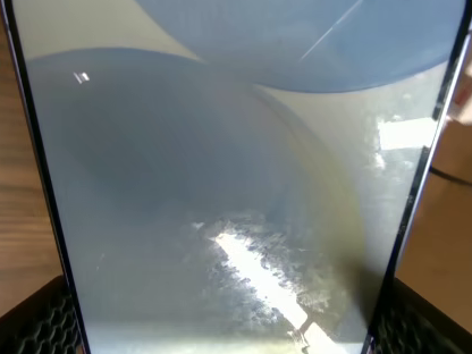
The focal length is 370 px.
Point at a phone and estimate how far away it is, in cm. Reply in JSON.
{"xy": [238, 85], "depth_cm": 6.3}
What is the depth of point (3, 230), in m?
0.203
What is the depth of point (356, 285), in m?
0.082
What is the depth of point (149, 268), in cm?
8.2
